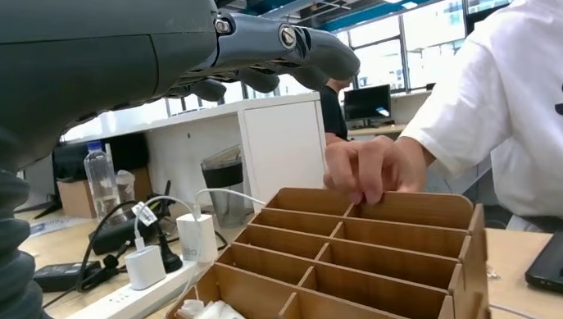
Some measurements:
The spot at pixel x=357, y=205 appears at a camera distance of 0.312 m.
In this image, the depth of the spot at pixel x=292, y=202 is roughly 0.352 m.
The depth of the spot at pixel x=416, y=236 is 0.266 m.
